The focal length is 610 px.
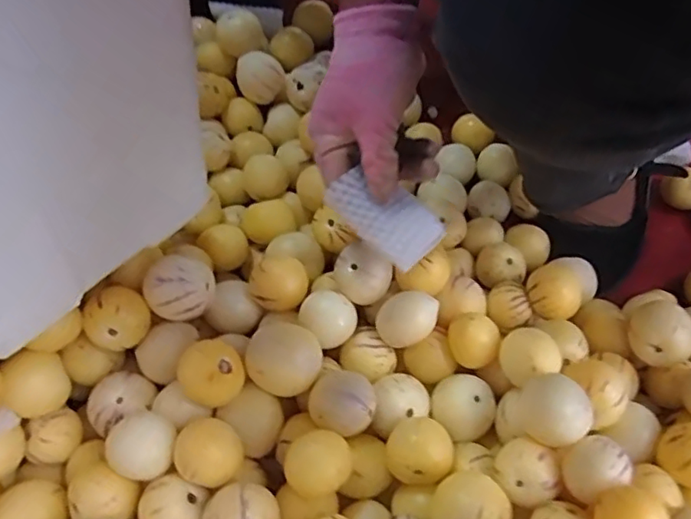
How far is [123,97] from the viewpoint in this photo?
0.358 meters

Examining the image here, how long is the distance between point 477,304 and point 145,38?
1.062ft

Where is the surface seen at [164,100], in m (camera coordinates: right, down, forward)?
(-0.111, -0.098, 0.384)

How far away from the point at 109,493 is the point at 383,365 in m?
0.217

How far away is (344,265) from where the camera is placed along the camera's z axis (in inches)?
19.86

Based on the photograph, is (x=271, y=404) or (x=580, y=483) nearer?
(x=580, y=483)

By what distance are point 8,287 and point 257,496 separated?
20.3cm

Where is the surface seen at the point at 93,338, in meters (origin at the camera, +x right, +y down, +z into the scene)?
(-0.187, 0.059, 0.465)

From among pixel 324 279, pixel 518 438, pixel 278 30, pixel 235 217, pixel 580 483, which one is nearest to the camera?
pixel 580 483

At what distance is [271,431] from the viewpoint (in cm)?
47.1

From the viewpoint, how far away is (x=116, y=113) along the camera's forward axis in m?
0.361

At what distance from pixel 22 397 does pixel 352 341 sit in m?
0.244

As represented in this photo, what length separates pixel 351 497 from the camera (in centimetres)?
45.3

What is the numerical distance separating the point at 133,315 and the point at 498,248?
0.325 meters

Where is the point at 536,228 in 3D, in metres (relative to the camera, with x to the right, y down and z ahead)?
(0.194, -0.032, 0.602)

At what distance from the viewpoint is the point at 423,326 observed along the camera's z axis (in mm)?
485

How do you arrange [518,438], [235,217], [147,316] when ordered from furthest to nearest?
[235,217] > [147,316] > [518,438]

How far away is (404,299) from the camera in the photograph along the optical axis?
0.487 meters

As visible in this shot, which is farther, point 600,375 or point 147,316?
point 147,316

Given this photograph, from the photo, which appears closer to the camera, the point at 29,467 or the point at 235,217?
the point at 29,467

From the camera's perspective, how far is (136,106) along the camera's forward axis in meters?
0.369

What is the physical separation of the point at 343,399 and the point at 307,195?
0.216m

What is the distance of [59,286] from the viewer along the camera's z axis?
40.9 cm
